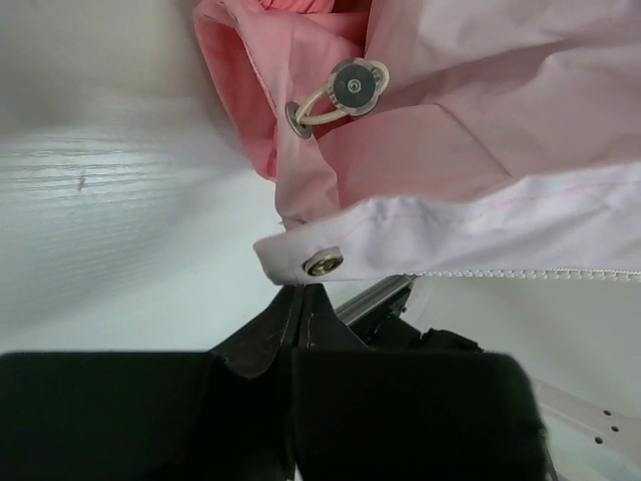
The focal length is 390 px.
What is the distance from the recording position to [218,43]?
0.152 meters

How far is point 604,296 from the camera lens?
2.150 ft

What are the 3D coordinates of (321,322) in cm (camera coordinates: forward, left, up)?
(10.0, 0.0, -2.0)

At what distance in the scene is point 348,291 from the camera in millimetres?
440

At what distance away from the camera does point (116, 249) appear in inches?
6.91

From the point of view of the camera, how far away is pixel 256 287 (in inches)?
11.18

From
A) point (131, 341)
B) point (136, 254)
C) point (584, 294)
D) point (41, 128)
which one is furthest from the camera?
point (584, 294)

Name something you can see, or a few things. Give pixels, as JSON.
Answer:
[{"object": "metal snap", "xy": [322, 266]}, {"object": "cord toggle", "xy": [354, 87]}]

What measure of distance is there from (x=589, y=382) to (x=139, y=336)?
779mm

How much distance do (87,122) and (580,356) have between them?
32.19 inches

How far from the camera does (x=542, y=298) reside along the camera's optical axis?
0.712 metres

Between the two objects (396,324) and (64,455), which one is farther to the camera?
(396,324)

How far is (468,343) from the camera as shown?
0.527 m

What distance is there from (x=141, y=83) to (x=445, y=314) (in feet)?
2.586

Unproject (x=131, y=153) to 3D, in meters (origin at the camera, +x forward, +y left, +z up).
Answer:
(0.159, 0.077, 0.037)

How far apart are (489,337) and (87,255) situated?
2.563 ft

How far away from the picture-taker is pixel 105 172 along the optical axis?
15.4 centimetres

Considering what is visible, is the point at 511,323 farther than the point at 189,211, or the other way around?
the point at 511,323
